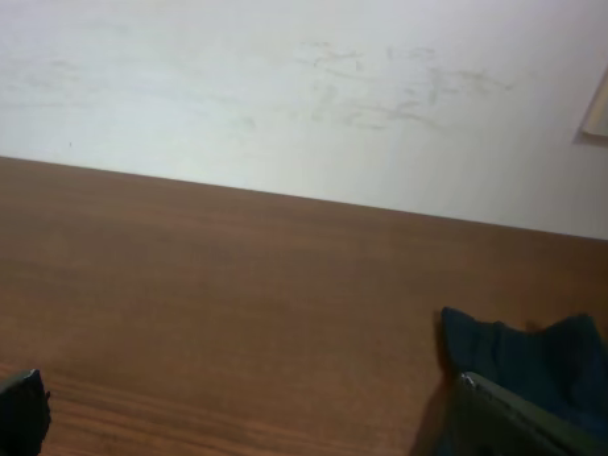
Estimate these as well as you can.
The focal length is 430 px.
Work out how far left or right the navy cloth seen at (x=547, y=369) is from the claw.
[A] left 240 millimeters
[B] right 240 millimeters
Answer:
B
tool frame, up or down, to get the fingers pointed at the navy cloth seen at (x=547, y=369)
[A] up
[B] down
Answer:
B
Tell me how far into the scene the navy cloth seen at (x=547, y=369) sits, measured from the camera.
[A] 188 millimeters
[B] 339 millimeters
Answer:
B
